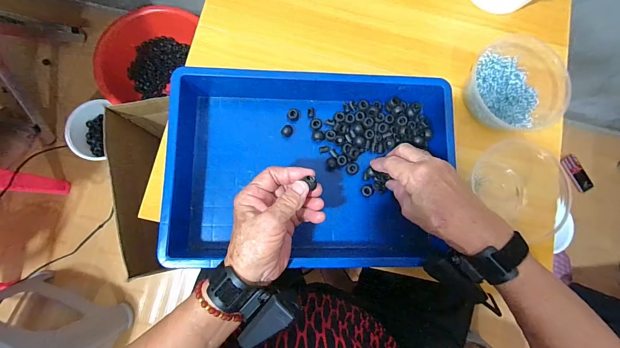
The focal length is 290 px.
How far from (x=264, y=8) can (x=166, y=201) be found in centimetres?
33.5

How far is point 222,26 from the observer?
1.472ft

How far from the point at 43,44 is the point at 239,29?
2.789 feet

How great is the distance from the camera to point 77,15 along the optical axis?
957 millimetres

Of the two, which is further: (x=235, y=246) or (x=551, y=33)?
(x=551, y=33)

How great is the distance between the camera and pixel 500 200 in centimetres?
44.4

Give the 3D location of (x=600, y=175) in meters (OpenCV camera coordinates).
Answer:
(1.050, 0.006, 1.048)

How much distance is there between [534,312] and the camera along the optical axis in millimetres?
270

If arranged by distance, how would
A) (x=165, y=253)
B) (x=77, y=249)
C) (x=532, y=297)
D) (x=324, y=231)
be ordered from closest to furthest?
(x=532, y=297) < (x=165, y=253) < (x=324, y=231) < (x=77, y=249)

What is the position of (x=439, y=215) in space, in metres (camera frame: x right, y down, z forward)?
(0.138, 0.044, 0.309)

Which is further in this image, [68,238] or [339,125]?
[68,238]

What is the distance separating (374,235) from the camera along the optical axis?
40.8 cm

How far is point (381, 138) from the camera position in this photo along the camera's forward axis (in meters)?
0.422

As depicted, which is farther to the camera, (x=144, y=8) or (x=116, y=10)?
(x=116, y=10)

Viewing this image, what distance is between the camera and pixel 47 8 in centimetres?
88.9

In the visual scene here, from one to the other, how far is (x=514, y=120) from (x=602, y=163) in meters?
0.957

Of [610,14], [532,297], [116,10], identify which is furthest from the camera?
[116,10]

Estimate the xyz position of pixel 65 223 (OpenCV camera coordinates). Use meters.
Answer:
(-0.727, 0.146, 0.864)

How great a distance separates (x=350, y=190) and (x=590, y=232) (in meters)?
1.142

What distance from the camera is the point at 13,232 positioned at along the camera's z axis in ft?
2.806

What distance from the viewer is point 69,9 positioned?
938mm

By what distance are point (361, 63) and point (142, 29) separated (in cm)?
78.1
